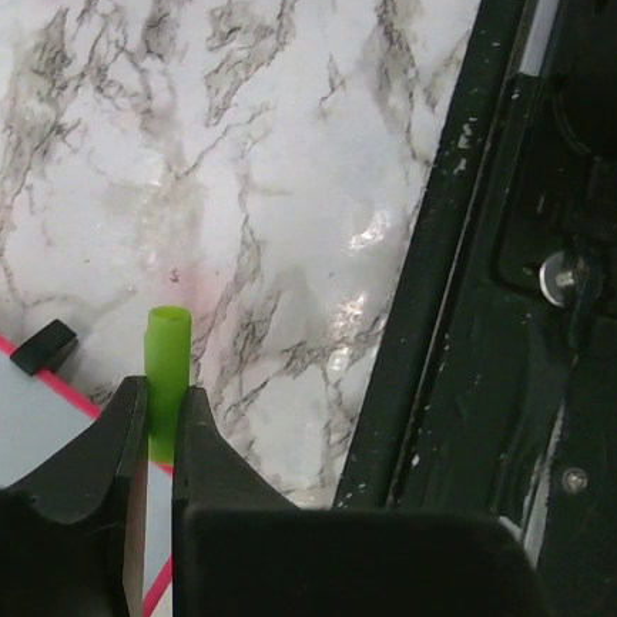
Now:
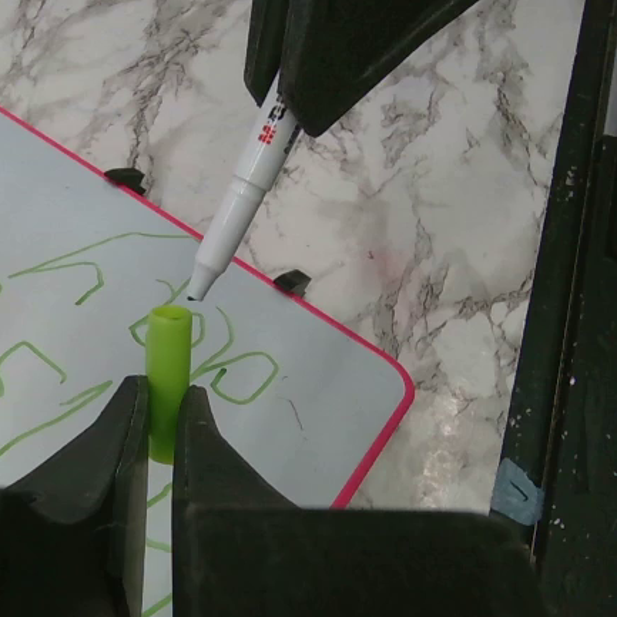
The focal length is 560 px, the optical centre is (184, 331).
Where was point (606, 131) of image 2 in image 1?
[523, 67]
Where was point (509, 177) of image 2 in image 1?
[380, 145]
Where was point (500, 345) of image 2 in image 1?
[334, 414]
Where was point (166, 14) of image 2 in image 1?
out of view
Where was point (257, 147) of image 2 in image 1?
moved
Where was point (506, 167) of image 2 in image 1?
[378, 127]
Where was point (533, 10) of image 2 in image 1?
out of view
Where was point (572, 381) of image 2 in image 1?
[415, 460]
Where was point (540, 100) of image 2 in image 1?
[442, 7]
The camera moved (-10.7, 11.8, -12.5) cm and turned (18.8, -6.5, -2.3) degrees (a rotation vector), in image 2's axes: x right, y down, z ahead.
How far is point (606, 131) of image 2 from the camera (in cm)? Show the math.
Match in image 1: (523, 67)
Lens distortion: small
With the camera's turn undone = (523, 67) rotated by (-18.8, 6.5, 2.3) degrees = (587, 271)
Shift in y = 271 − 131 = 140 px
Pixels from centre = 271 − 331 = -60 px
Depth = (focal length × move down − pixels from centre × move ahead) ÷ shift = (560 × 11.8 − (-60) × (-12.5)) ÷ 140 = (6608 − 750) ÷ 140 = 5858 ÷ 140 = 41.8 cm
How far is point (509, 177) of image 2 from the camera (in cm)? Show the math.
Match in image 1: (380, 145)
Lens distortion: small
With the camera's turn undone = (380, 145) rotated by (-18.8, 6.5, 2.3) degrees = (447, 340)
Shift in y = 340 − 177 = 163 px
Pixels from centre = 340 − 331 = 9 px
Depth = (focal length × move down − pixels from centre × move ahead) ÷ shift = (560 × 11.8 − 9 × (-12.5)) ÷ 163 = (6608 − (-112.5)) ÷ 163 = 6720.5 ÷ 163 = 41.2 cm
